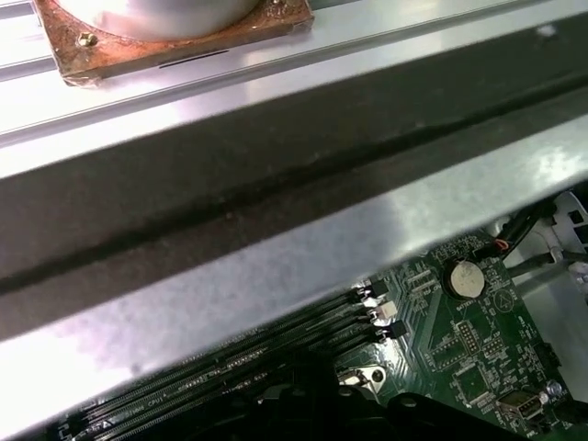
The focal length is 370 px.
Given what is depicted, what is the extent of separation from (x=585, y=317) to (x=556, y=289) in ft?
0.08

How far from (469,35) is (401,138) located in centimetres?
28.1

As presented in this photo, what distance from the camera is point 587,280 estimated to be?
0.736 feet

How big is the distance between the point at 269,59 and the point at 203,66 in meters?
0.04

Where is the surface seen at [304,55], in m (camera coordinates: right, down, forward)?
(0.008, -0.108, 0.233)

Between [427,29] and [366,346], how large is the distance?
21.9cm

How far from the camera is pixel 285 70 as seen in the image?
229 millimetres

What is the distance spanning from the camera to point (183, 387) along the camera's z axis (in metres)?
0.16

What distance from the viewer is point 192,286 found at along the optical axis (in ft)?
0.10

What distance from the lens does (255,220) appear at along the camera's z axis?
0.103 ft

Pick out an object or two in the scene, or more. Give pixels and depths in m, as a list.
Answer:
- case wall (277, 266): 0.031 m

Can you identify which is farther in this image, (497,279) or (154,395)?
(497,279)

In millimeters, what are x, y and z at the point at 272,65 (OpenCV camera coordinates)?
(-12, -100, 229)

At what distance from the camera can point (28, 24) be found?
0.21 m

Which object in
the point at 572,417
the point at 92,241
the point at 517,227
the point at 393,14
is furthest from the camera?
the point at 393,14

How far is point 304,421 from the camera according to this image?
0.286ft

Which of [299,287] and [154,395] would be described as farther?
[154,395]

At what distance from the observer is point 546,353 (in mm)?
193
